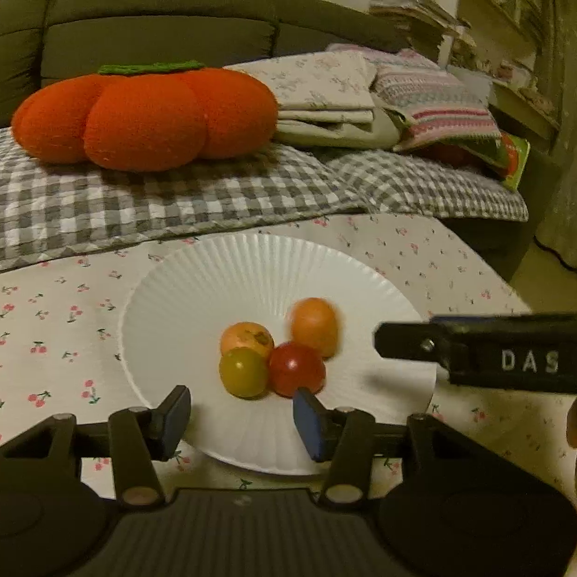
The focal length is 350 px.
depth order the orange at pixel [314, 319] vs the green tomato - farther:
the orange
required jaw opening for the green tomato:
2.9 centimetres
